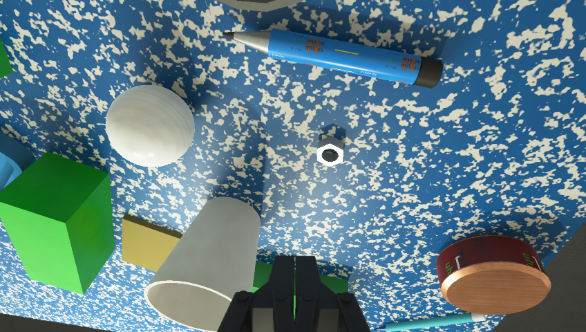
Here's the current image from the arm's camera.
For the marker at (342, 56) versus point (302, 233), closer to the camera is the marker at (342, 56).
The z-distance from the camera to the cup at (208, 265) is 24.0cm.
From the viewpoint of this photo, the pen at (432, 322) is 38.7cm away.
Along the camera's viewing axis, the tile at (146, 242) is 37.3cm out.
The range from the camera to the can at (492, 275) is 26.3cm.
